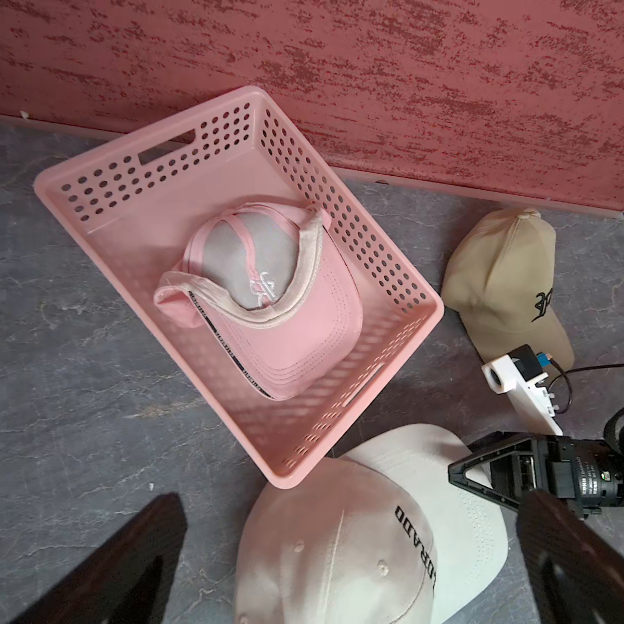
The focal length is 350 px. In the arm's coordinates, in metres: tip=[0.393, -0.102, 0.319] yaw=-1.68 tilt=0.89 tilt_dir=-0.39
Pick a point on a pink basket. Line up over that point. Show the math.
Pink basket: at (131, 200)
Where the gripper would land: (264, 474)
Error right in the image ~ -0.161 m
Error up in the image ~ 0.262 m
Image right, in the arm's axes = (cos(yaw), sin(yaw)) = (cos(-1.68), sin(-1.68)) = (-0.109, -0.994)
Image up, in the arm's axes = (-sin(yaw), cos(yaw)) = (0.994, -0.109)
Move = error right * image right + error up * image up = -0.161 * (-0.109, -0.994) + 0.262 * (0.994, -0.109) = (0.278, 0.131) m
Target = tip + move = (0.393, -0.102) + (0.278, 0.131) = (0.671, 0.029) m
Distance to move = sqrt(0.278**2 + 0.131**2) = 0.307 m
Lined up before the move (within 0.02 m)? 0.307 >= 0.02, so no
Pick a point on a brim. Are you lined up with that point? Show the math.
Brim: at (412, 453)
Where the gripper would land: (264, 474)
Error right in the image ~ 0.148 m
Error up in the image ~ 0.015 m
Image right, in the arm's axes = (cos(yaw), sin(yaw)) = (cos(-1.68), sin(-1.68)) = (-0.109, -0.994)
Image up, in the arm's axes = (-sin(yaw), cos(yaw)) = (0.994, -0.109)
Move = error right * image right + error up * image up = 0.148 * (-0.109, -0.994) + 0.015 * (0.994, -0.109) = (-0.001, -0.149) m
Target = tip + move = (0.393, -0.102) + (-0.001, -0.149) = (0.392, -0.251) m
Distance to move = sqrt((-0.001)**2 + (-0.149)**2) = 0.149 m
Lined up (within 0.02 m)? 0.149 >= 0.02, so no
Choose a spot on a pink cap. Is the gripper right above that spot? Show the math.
Pink cap: at (259, 280)
Where the gripper would land: (264, 474)
Error right in the image ~ -0.014 m
Error up in the image ~ 0.196 m
Image right, in the arm's axes = (cos(yaw), sin(yaw)) = (cos(-1.68), sin(-1.68)) = (-0.109, -0.994)
Image up, in the arm's axes = (-sin(yaw), cos(yaw)) = (0.994, -0.109)
Move = error right * image right + error up * image up = -0.014 * (-0.109, -0.994) + 0.196 * (0.994, -0.109) = (0.196, -0.007) m
Target = tip + move = (0.393, -0.102) + (0.196, -0.007) = (0.589, -0.109) m
Distance to move = sqrt(0.196**2 + (-0.007)**2) = 0.196 m
Lined up (within 0.02 m)? 0.196 >= 0.02, so no
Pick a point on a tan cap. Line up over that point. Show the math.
Tan cap: at (498, 271)
Where the gripper would land: (264, 474)
Error right in the image ~ 0.280 m
Error up in the image ~ 0.222 m
Image right, in the arm's axes = (cos(yaw), sin(yaw)) = (cos(-1.68), sin(-1.68)) = (-0.109, -0.994)
Image up, in the arm's axes = (-sin(yaw), cos(yaw)) = (0.994, -0.109)
Move = error right * image right + error up * image up = 0.280 * (-0.109, -0.994) + 0.222 * (0.994, -0.109) = (0.190, -0.303) m
Target = tip + move = (0.393, -0.102) + (0.190, -0.303) = (0.583, -0.405) m
Distance to move = sqrt(0.190**2 + (-0.303)**2) = 0.358 m
Lined up before the move (within 0.02 m)? 0.358 >= 0.02, so no
